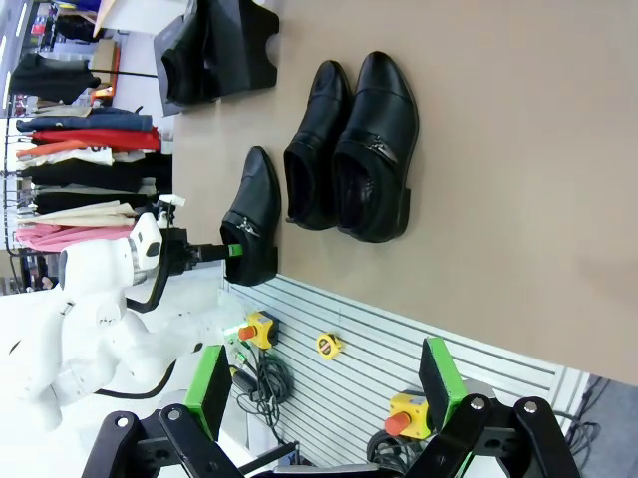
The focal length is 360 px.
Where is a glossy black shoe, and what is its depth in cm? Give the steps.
Position in the image: (249, 224)
Edges: (247, 285), (254, 147)
Span in pixels = √((254 − 247)² + (285 − 147)²) = 138 px
Physical span ≈ 27.2 cm
Depth = focal length × physical span ÷ span in pixels = 360 × 27.2 ÷ 138 = 71.0 cm
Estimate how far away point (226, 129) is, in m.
0.81
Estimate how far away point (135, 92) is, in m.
4.34
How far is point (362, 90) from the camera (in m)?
0.47
